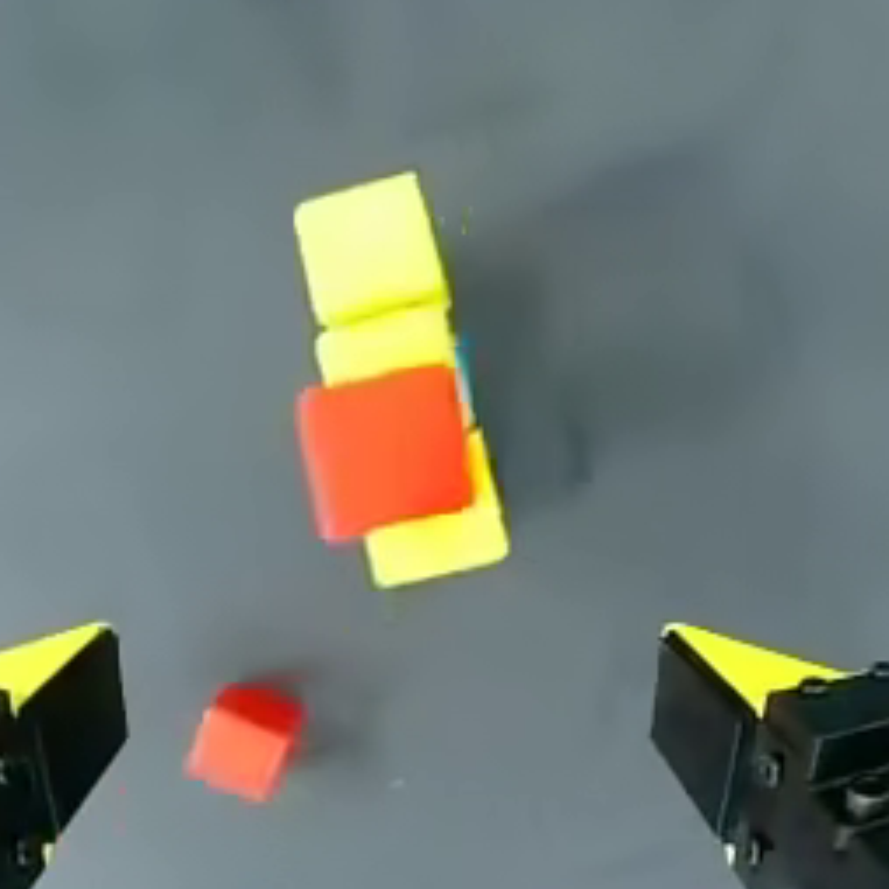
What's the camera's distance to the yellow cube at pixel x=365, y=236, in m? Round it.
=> 0.17
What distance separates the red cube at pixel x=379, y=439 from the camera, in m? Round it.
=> 0.14
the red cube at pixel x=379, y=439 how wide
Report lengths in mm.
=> 32
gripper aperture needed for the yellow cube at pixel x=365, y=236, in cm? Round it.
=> 3
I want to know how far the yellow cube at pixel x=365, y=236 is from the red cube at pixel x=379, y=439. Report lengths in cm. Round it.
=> 5
